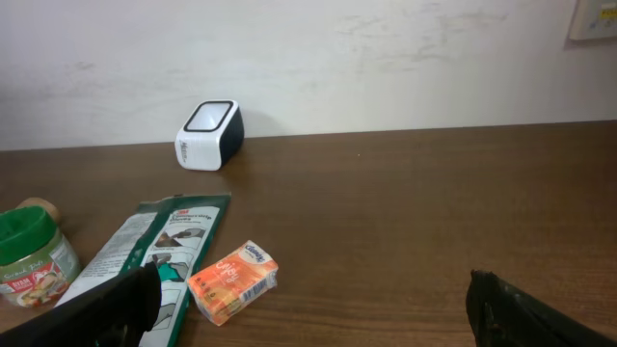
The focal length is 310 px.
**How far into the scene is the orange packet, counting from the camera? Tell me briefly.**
It's 28.3 cm away.

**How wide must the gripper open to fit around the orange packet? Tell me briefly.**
Probably around 4.8 cm.

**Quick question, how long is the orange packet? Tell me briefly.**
Around 7.6 cm, longest side.

